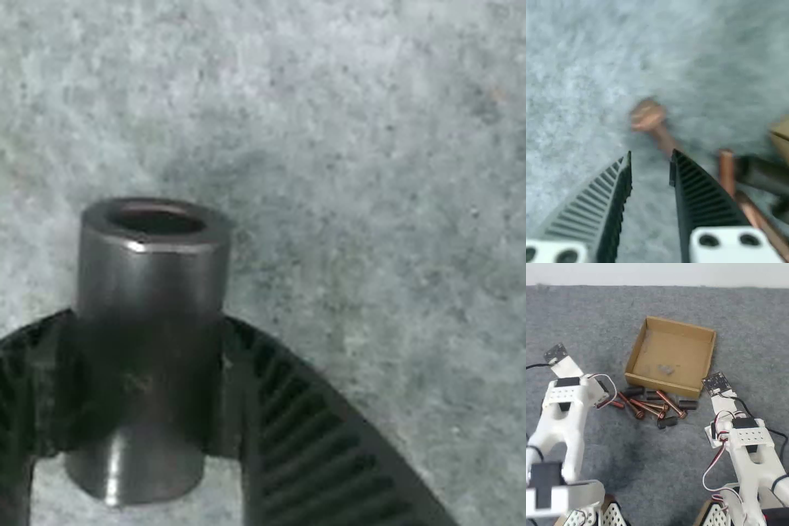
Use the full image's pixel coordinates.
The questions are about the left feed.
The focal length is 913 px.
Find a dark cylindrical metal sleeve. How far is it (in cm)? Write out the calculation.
Pixel: (155, 287)
Edges: (144, 503), (153, 197)
Size in the image = sqrt((153 - 144)**2 + (503 - 197)**2) = 306 px
Actual size ~ 3.9 cm
Depth = focal length * actual size / size in the image = 913 * 3.9 / 306 = 11.6 cm
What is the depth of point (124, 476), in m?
0.114
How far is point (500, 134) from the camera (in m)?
0.129
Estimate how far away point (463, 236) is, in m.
0.131
